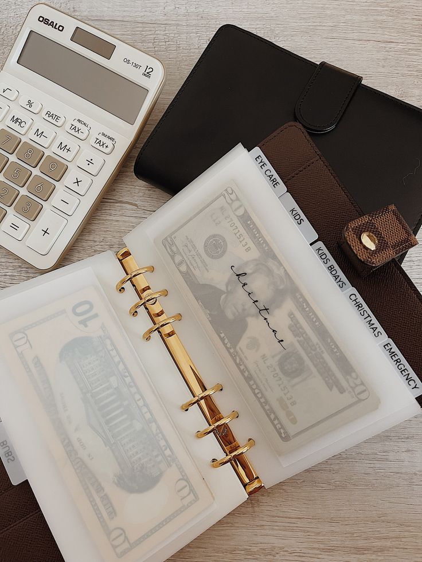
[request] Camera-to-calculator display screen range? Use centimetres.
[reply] 45.4 cm
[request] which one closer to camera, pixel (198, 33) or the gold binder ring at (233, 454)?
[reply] the gold binder ring at (233, 454)
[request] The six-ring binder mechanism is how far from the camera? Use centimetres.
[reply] 38.9 cm
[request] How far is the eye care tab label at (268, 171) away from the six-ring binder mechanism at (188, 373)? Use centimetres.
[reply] 13.1 cm
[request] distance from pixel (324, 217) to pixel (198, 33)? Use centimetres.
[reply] 19.2 cm
